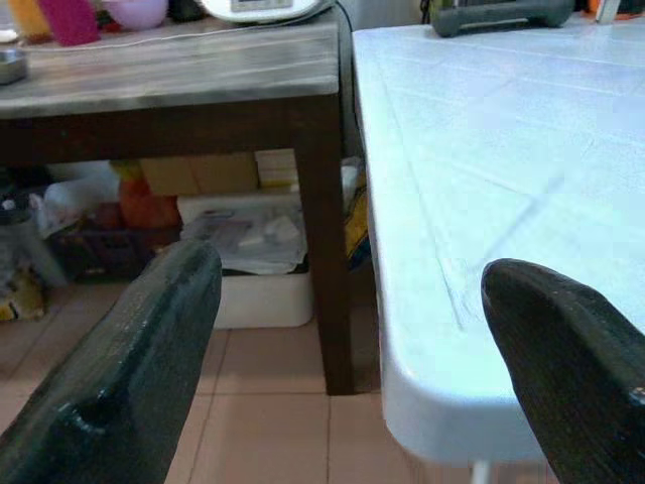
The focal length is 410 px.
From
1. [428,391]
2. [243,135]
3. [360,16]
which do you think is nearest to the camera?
[428,391]

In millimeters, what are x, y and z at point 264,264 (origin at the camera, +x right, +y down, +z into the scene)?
(-144, 56, 935)

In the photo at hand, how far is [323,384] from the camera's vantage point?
3.126 ft

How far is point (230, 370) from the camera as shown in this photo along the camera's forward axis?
0.999 meters

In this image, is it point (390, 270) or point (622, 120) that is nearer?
point (390, 270)

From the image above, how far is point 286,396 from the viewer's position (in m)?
0.936

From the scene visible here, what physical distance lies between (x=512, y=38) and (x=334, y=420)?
79.4 cm

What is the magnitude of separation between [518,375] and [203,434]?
0.949m

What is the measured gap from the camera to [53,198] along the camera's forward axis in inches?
45.82

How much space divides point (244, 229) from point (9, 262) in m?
0.681

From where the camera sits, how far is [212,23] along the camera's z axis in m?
0.878

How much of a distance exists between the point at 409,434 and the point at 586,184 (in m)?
0.195

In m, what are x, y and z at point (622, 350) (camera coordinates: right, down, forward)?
(0.046, 0.017, 0.064)

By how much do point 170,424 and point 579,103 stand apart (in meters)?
0.425

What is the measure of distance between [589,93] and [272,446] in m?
0.832

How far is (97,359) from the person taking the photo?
6.0 centimetres

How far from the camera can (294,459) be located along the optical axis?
2.753ft

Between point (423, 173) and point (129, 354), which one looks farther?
point (423, 173)

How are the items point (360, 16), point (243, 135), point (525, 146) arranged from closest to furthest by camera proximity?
point (525, 146) < point (243, 135) < point (360, 16)

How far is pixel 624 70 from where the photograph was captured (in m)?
0.437

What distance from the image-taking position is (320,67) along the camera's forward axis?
0.524 m

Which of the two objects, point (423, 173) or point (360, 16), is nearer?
point (423, 173)

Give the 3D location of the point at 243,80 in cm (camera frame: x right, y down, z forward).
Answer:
(-10.4, -19.8, 50.4)
